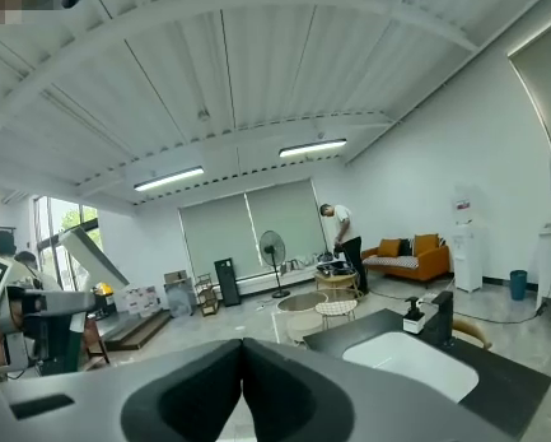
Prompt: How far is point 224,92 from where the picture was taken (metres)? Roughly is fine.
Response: That's 1.85 m.

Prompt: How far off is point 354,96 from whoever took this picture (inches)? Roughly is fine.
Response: Looks like 96 in.

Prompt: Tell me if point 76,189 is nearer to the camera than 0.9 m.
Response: no

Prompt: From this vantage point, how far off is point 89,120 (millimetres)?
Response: Approximately 1334 mm.

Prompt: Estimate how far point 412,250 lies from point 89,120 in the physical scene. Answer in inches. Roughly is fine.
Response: Just about 194 in.

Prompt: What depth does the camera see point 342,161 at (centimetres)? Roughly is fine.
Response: It's 498 cm away.

